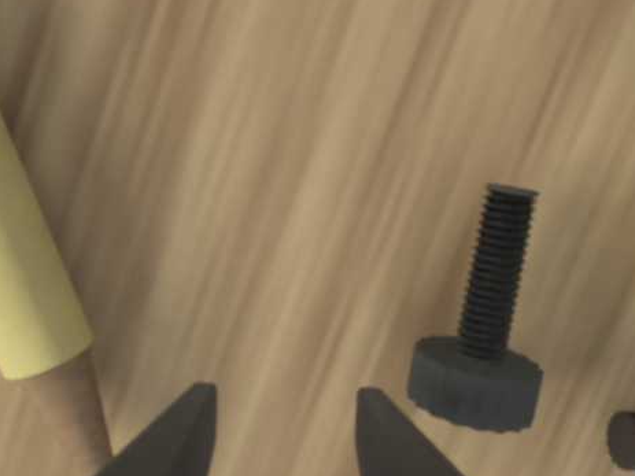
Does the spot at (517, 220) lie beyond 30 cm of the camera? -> no
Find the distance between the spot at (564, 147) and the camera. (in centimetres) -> Somewhere near 14.6 cm.
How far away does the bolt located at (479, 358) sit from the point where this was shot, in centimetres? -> I'd say 13.4 cm.
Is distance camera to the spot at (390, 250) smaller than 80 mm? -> no
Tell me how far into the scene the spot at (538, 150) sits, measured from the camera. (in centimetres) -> 14.5 cm from the camera.
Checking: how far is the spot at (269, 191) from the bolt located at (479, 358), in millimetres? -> My estimate is 50 mm.
